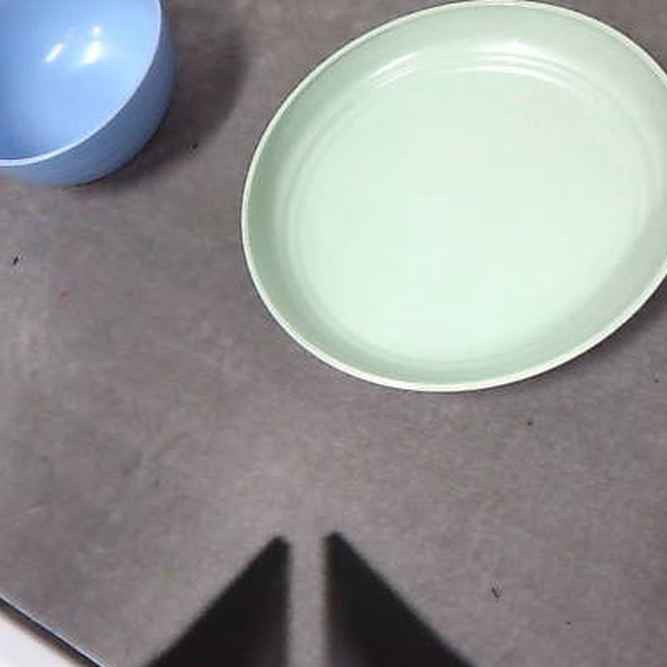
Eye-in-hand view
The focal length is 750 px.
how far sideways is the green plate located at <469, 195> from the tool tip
About 7.9 cm to the right.
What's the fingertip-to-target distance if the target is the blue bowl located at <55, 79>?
Around 41.8 cm to the blue bowl located at <55, 79>.
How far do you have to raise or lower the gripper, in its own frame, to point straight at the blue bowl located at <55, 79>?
The gripper's vertical error to the blue bowl located at <55, 79>, expressed in its own frame, is 7.7 cm up.
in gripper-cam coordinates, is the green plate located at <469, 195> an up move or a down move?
Up, toward the green plate located at <469, 195>.
